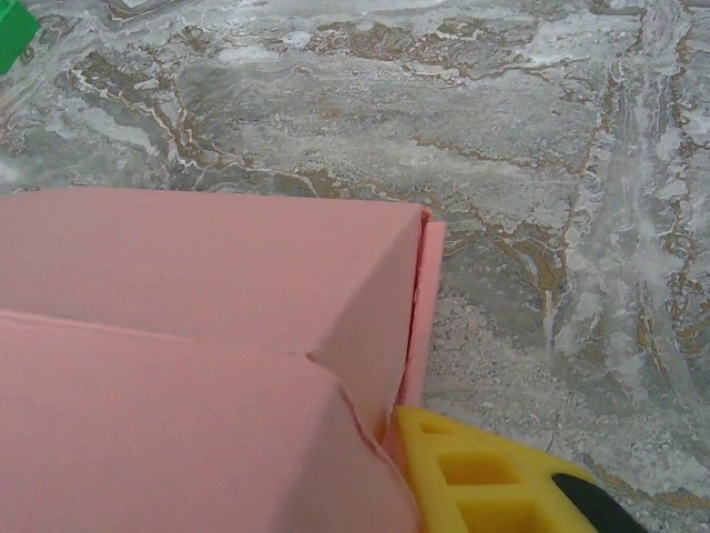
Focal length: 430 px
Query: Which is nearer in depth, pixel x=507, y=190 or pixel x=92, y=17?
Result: pixel x=507, y=190
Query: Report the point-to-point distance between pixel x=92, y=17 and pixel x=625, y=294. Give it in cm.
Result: 36.4 centimetres
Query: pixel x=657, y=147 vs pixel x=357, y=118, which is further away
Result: pixel x=357, y=118
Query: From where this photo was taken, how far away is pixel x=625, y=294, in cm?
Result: 15.6 centimetres
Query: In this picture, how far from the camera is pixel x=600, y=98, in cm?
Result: 19.3 centimetres
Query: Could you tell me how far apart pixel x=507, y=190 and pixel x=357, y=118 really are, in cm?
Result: 8.2 centimetres
